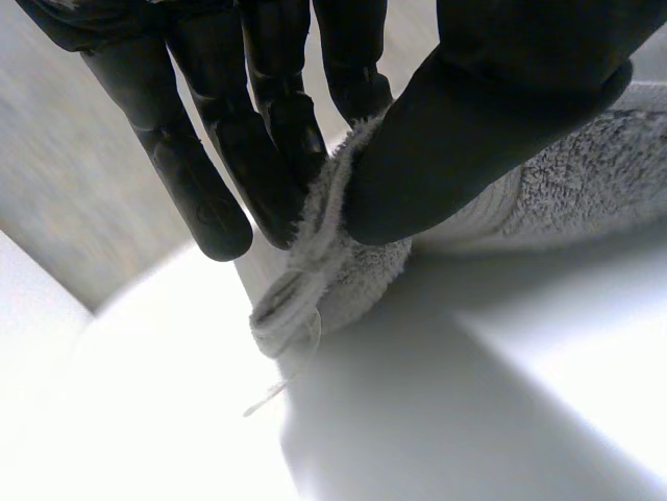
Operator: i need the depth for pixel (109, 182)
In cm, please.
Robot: Close to 58.4 cm.
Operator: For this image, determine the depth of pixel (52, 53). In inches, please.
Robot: Looks like 20.1 in.
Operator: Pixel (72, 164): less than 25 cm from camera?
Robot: No
